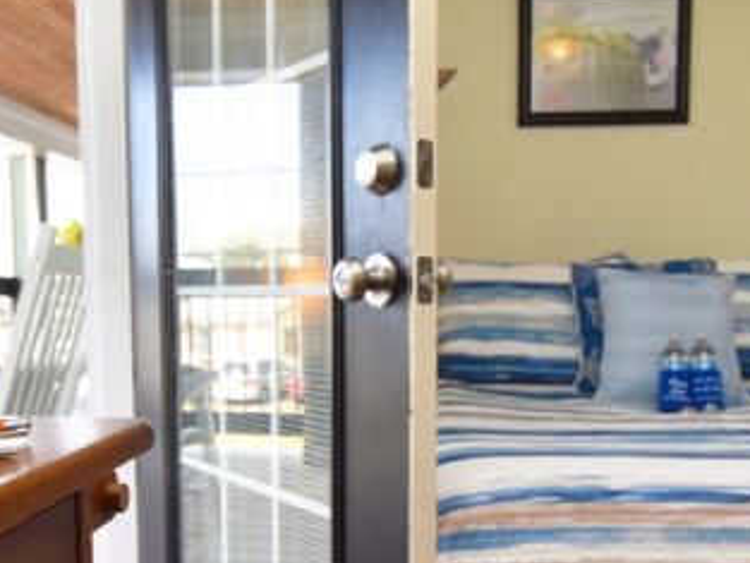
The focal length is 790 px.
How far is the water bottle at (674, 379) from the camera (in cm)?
176.4
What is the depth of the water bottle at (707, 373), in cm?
176.6
